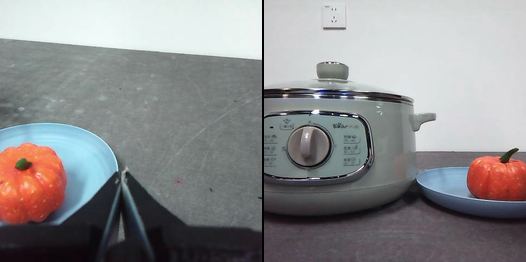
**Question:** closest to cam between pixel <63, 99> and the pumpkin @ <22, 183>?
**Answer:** pumpkin @ <22, 183>

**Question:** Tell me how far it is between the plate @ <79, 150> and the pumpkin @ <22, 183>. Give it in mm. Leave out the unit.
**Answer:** 121

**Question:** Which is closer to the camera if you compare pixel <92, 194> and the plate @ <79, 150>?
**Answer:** pixel <92, 194>

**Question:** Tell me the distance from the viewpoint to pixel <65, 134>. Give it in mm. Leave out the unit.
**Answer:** 340

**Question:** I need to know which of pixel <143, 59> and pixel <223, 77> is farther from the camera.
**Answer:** pixel <143, 59>

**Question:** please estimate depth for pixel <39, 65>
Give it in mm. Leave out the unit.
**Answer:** 608

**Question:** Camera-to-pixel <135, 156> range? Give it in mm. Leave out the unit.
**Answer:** 333

